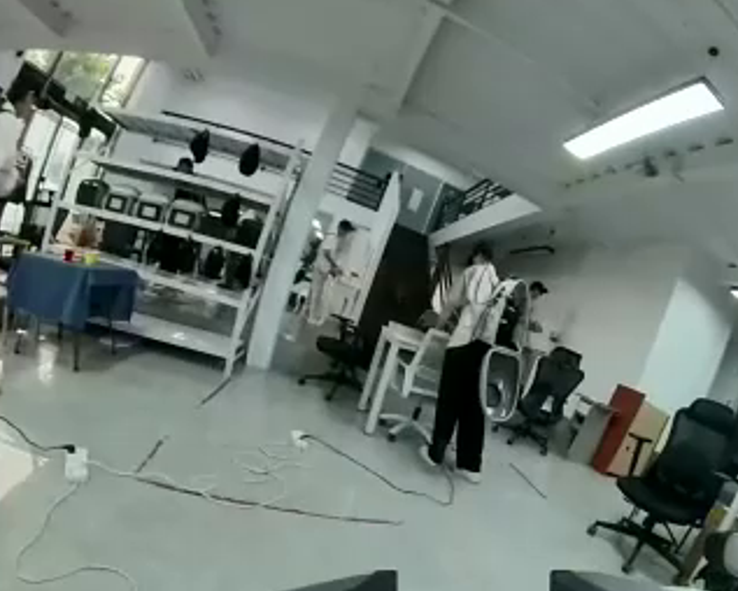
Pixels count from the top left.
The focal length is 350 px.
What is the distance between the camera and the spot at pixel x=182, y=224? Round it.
about 2.9 m
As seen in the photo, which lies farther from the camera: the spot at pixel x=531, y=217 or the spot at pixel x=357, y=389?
the spot at pixel x=531, y=217
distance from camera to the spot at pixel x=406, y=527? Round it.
about 1.4 m
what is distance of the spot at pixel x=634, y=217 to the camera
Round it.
about 3.2 m
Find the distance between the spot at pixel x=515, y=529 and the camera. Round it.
about 1.5 m
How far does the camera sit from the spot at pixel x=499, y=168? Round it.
about 3.6 m
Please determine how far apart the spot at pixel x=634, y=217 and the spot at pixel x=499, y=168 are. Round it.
about 1.6 m
